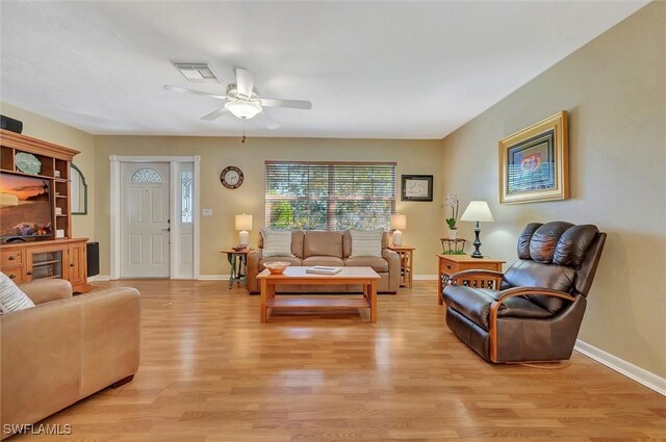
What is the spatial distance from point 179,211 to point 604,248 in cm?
548

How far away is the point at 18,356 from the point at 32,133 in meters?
3.95

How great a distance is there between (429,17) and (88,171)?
5.49 metres

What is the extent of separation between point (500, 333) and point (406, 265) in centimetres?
258

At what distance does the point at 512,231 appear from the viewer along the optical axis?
3398 mm

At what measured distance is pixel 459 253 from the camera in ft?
13.1

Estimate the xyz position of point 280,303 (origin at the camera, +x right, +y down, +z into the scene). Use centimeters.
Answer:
(-58, 91, 334)

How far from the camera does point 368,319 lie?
3.23 meters

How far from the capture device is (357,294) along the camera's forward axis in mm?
4082

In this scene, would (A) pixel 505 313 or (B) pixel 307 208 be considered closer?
(A) pixel 505 313

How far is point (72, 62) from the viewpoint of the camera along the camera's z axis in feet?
8.79

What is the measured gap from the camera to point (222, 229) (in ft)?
17.0

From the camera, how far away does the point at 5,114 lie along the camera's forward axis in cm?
359

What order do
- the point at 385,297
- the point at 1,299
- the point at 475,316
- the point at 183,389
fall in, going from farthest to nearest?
the point at 385,297 > the point at 475,316 > the point at 183,389 > the point at 1,299

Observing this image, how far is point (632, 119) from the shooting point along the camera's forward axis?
2090 millimetres

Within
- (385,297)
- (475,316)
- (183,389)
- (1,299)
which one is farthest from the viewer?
(385,297)

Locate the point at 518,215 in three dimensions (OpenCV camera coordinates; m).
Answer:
(2.02, -0.06, 3.28)

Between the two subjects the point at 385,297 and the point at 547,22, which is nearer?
the point at 547,22

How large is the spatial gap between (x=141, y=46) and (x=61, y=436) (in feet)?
8.67

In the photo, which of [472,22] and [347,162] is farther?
[347,162]

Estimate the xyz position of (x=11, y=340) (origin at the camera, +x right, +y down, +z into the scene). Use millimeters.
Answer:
(-1459, 544, 1372)

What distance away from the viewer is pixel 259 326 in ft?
9.95

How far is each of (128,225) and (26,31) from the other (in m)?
3.47
